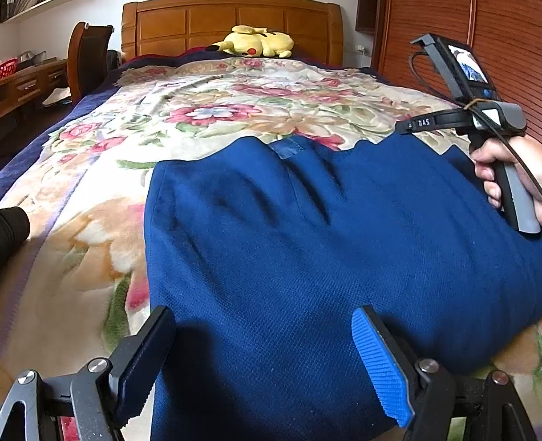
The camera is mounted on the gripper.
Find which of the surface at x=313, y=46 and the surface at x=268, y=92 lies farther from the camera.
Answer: The surface at x=313, y=46 is the more distant one.
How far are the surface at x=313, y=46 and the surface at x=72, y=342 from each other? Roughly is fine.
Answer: About 1.76 m, straight-line.
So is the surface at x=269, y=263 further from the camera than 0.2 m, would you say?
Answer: No.
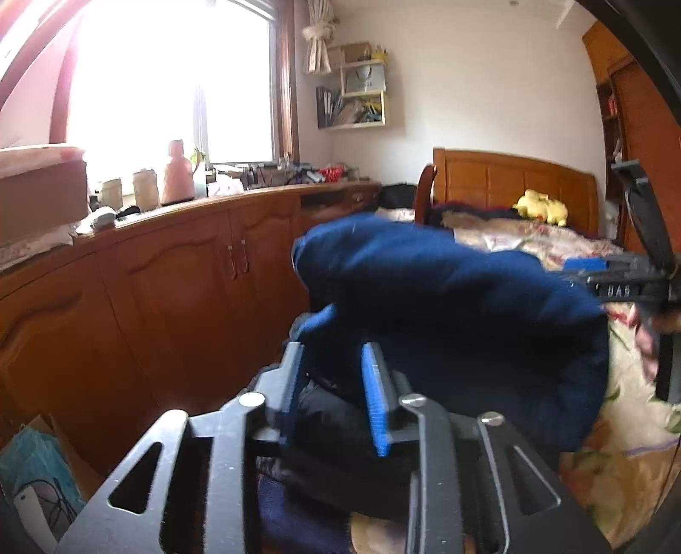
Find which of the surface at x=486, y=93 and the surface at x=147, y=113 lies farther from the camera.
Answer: The surface at x=486, y=93 is the more distant one.
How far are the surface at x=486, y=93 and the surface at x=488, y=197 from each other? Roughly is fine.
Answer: About 0.78 m, straight-line.
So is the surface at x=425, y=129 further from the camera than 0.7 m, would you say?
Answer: Yes.
